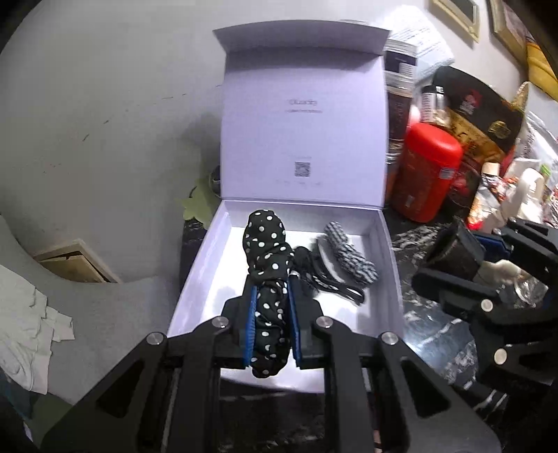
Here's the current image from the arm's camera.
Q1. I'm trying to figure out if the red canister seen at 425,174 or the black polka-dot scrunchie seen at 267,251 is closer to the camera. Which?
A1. The black polka-dot scrunchie.

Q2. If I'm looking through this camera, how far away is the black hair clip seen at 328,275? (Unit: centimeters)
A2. 24.7 centimeters.

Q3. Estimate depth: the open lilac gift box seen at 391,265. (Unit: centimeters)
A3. 21.4 centimeters.

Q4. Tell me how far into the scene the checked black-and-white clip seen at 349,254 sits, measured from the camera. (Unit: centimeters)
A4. 25.0 centimeters.

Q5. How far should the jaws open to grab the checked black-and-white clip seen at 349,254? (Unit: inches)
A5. 1.1 inches.

